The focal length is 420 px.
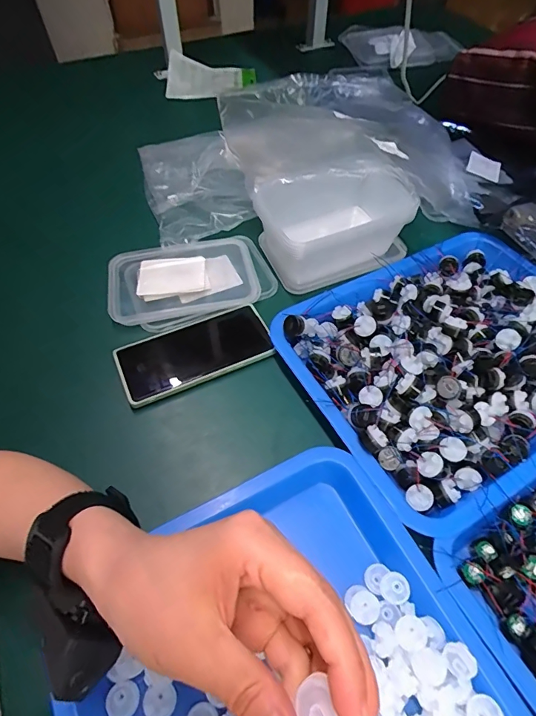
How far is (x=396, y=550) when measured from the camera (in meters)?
0.332

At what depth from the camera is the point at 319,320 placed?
44.3 centimetres

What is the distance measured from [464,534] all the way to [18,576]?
12.79 inches

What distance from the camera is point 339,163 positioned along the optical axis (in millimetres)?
453

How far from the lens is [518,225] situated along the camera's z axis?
524 millimetres

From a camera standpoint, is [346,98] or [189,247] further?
[346,98]

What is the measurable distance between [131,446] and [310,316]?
223mm

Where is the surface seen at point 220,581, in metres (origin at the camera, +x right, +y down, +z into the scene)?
(-0.019, 0.091, 0.171)

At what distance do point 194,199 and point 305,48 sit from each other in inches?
22.10

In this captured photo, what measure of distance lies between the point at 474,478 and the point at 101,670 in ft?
0.974

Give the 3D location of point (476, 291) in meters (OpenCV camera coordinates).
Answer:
(0.236, -0.075, 0.469)

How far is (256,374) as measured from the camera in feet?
1.421

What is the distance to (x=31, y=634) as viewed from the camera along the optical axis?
0.943ft

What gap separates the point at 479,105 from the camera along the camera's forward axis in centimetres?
65.9

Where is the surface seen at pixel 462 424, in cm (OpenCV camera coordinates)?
(16.5, 5.6, 35.2)

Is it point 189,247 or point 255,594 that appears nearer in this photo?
point 255,594

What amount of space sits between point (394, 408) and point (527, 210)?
362 mm

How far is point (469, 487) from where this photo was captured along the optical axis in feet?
1.149

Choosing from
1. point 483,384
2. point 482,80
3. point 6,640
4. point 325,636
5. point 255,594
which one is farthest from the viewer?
point 482,80

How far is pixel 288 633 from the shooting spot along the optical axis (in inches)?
7.58

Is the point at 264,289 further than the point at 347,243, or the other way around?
the point at 264,289

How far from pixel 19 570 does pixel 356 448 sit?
264 mm

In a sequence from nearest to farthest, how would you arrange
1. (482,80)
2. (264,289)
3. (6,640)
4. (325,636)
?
(325,636)
(6,640)
(264,289)
(482,80)
